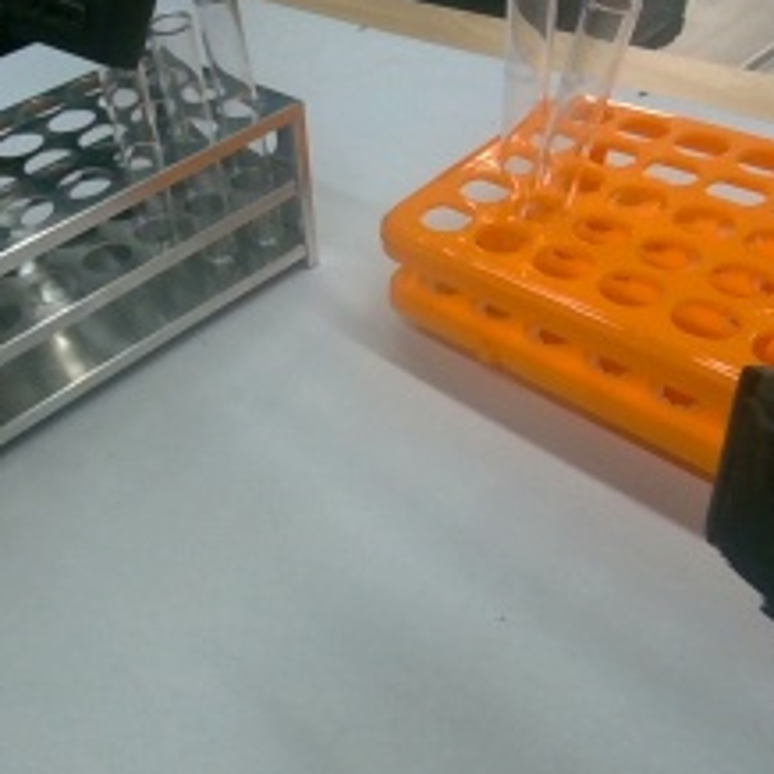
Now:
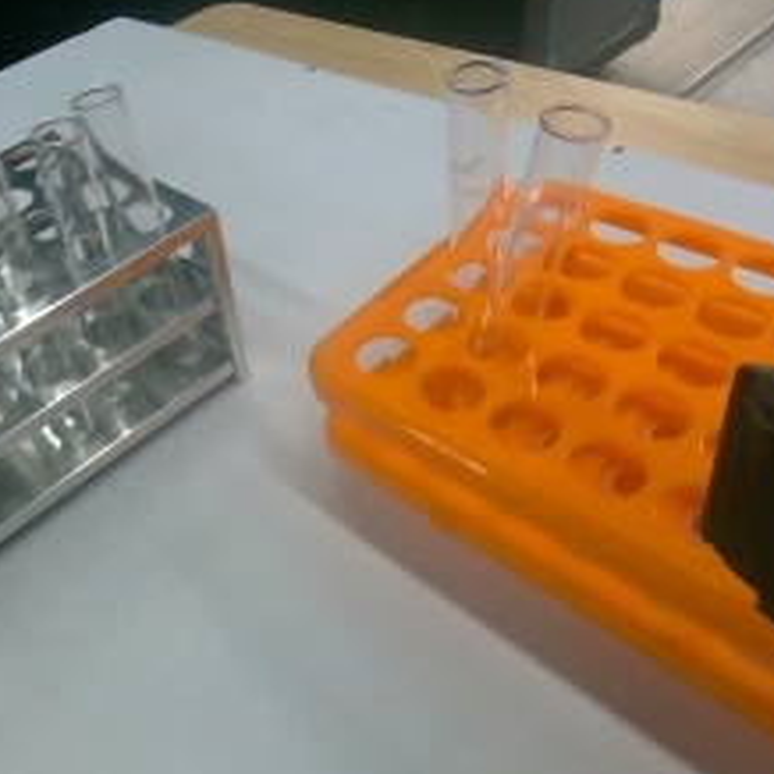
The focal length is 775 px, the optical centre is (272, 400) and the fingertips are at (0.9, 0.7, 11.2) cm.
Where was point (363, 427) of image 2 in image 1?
[424, 280]
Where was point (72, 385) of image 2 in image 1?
[175, 244]
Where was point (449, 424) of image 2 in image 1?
[501, 262]
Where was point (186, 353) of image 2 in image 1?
[264, 236]
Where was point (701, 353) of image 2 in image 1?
[710, 213]
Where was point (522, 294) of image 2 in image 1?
[559, 177]
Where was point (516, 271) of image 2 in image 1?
[553, 162]
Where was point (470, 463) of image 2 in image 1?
[518, 289]
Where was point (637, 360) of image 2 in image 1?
[656, 218]
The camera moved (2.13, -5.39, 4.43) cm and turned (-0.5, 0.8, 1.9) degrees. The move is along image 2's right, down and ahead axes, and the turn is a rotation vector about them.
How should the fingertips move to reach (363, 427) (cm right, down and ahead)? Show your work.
In image 1: (424, 280)
Lens distortion: small
Without the rotation = (424, 280) rotated by (0.5, -0.8, -1.9) degrees = (409, 269)
Disparity in y = 269 - 427 = -158 px
Pixels from centre = 269 - 400 = -131 px
Depth = (focal length × move down - pixels from centre × move ahead) / disparity = (775 × (-5.39) - (-131) × 4.43) / (-158) = (-4177.25 - (-580.33)) / (-158) = -3596.92 / (-158) = 22.8 cm
Right of the camera = (x - centre x) × depth / focal length = (363 - 272) × 22.8 / 775 = 2.7 cm
Down from the camera = (y - centre y) × depth / focal length = (427 - 400) × 22.8 / 775 = 0.8 cm
Offset = (right, down, depth) - fingertips = (2.7, 0.8, 22.8) - (0.9, 0.7, 11.2) = (1.8, 0.1, 11.6) cm
Between the fingers? no
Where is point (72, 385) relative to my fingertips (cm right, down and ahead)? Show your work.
In image 1: (175, 244)
Lens distortion: small
Without the rotation = (175, 244) rotated by (0.5, -0.8, -1.9) degrees = (159, 240)
Disparity in y = 240 - 385 = -145 px
Pixels from centre = 240 - 400 = -160 px
Depth = (focal length × move down - pixels from centre × move ahead) / disparity = (775 × (-5.39) - (-160) × 4.43) / (-145) = (-4177.25 - (-708.8)) / (-145) = -3468.45 / (-145) = 23.9 cm
Right of the camera = (x - centre x) × depth / focal length = (72 - 272) × 23.9 / 775 = -6.2 cm
Down from the camera = (y - centre y) × depth / focal length = (385 - 400) × 23.9 / 775 = -0.5 cm
Offset = (right, down, depth) - fingertips = (-6.2, -0.5, 23.9) - (0.9, 0.7, 11.2) = (-7.1, -1.2, 12.7) cm
Between the fingers? no
